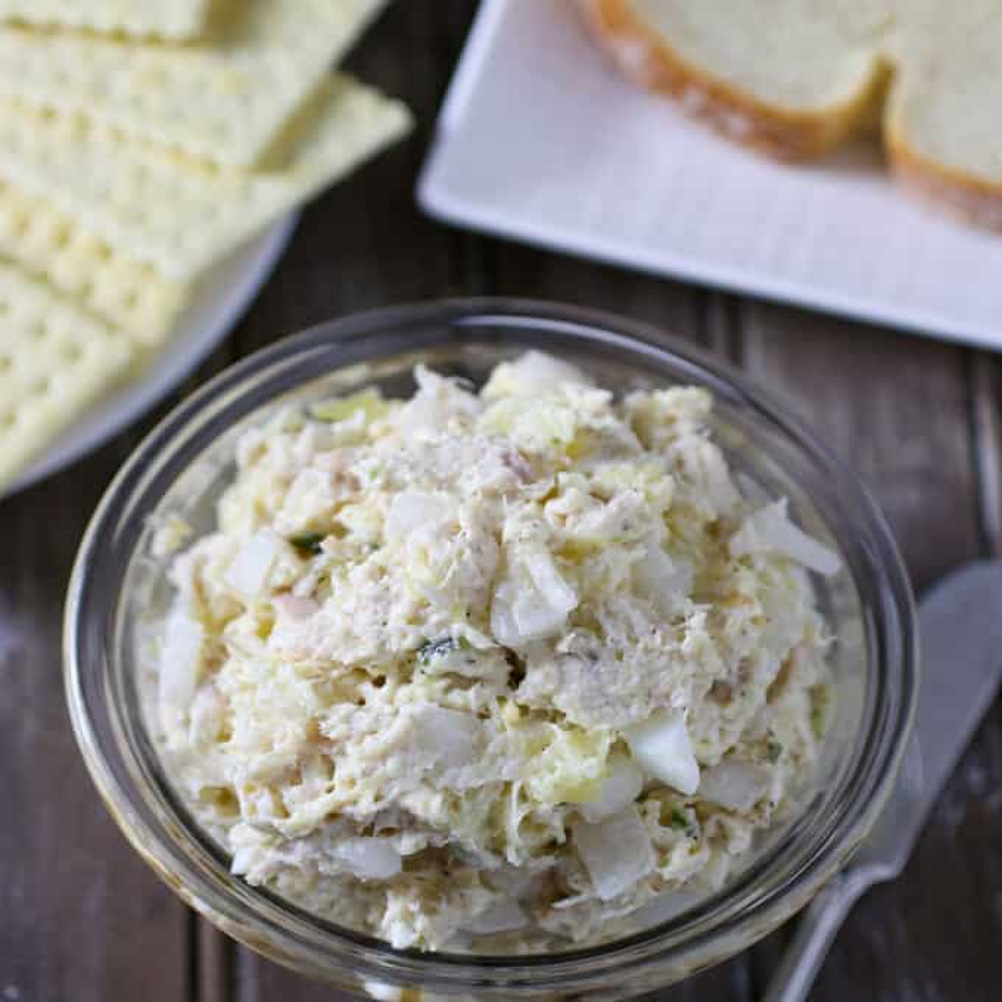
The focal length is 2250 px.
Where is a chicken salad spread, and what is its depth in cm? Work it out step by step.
Location: (491, 659)
Endpoints: (155, 677), (827, 641)
Size in pixels = √((827 - 155)² + (677 - 641)²) = 673 px
True size ≈ 9.7 cm
Distance from the camera = focal length × true size / size in pixels = 2250 × 9.7 / 673 = 32.4 cm
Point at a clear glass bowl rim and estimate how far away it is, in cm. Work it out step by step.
Location: (370, 952)
Endpoints: (75, 569), (889, 787)
Size in pixels = √((889 - 75)² + (787 - 569)²) = 843 px
True size ≈ 13.1 cm
Distance from the camera = focal length × true size / size in pixels = 2250 × 13.1 / 843 = 35.0 cm
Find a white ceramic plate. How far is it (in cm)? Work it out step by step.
Location: (176, 352)
Endpoints: (13, 491), (296, 214)
Size in pixels = √((296 - 13)² + (491 - 214)²) = 396 px
True size ≈ 7.5 cm
Distance from the camera = focal length × true size / size in pixels = 2250 × 7.5 / 396 = 42.6 cm
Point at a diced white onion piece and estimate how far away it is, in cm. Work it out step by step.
Location: (783, 540)
Endpoints: (743, 525), (840, 563)
Size in pixels = √((840 - 743)² + (563 - 525)²) = 104 px
True size ≈ 1.6 cm
Distance from the camera = focal length × true size / size in pixels = 2250 × 1.6 / 104 = 34.6 cm
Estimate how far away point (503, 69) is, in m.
0.476
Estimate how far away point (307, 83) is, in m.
0.452
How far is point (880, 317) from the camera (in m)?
0.451
